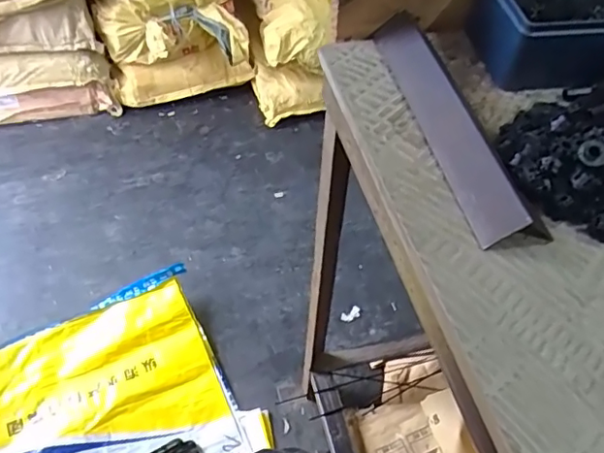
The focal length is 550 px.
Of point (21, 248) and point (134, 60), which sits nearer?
point (21, 248)

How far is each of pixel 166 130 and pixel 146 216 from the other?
1.237ft

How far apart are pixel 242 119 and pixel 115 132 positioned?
1.294 ft

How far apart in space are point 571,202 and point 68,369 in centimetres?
108.9

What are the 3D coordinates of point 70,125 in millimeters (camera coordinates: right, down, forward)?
(-711, -309, 1674)

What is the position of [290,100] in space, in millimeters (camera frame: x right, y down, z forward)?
(-34, -372, 1617)

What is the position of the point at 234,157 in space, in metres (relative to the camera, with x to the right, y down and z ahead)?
(-0.196, -0.199, 1.583)

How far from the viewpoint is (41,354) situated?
3.791 feet

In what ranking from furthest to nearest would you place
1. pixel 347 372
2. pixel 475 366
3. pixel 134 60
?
pixel 134 60
pixel 347 372
pixel 475 366

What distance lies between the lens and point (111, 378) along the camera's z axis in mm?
1121

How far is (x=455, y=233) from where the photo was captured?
1.204ft

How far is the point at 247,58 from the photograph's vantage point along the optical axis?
64.42 inches

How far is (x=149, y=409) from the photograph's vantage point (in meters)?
1.09

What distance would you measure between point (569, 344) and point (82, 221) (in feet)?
4.36

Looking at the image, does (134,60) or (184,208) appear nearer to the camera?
(184,208)

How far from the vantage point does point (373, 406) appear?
101.8 centimetres

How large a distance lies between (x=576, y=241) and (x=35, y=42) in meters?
1.55

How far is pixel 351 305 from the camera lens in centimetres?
128.2

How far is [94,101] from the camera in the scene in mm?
1682

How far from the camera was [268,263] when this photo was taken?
4.437 feet

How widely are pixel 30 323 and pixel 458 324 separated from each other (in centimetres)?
112.6

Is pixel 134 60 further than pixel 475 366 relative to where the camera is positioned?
Yes

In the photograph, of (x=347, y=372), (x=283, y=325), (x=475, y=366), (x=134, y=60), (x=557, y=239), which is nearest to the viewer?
(x=475, y=366)
